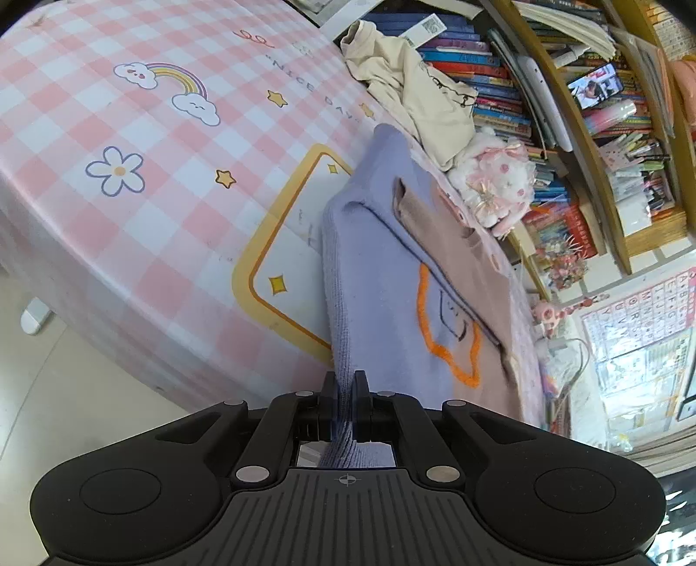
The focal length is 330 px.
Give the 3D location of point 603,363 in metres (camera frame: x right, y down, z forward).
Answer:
(1.423, 0.353, 1.385)

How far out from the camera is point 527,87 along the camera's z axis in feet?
1.566

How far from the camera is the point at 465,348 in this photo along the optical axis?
1.142ft

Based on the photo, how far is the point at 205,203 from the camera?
0.607ft

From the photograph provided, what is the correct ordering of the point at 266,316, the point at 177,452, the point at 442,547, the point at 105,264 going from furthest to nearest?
the point at 266,316, the point at 105,264, the point at 177,452, the point at 442,547

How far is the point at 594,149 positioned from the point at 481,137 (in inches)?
10.80

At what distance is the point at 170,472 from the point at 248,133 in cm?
25.4

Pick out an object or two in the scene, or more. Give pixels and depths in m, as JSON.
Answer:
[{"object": "pink checked tablecloth", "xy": [130, 183], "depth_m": 0.149}]

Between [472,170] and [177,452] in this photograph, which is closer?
[177,452]

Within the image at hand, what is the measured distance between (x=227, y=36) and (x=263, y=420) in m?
0.389

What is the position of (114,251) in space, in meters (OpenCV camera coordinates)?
(-0.121, -0.025, 0.134)

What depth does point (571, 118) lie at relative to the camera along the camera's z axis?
0.494m

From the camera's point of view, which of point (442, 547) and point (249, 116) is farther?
point (249, 116)

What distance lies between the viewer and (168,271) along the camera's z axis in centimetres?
15.5

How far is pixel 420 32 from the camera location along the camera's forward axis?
43.9 centimetres

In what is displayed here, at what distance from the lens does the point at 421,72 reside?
0.487 metres

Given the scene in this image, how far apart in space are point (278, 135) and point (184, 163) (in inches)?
4.26

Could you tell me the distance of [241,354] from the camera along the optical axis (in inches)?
6.78
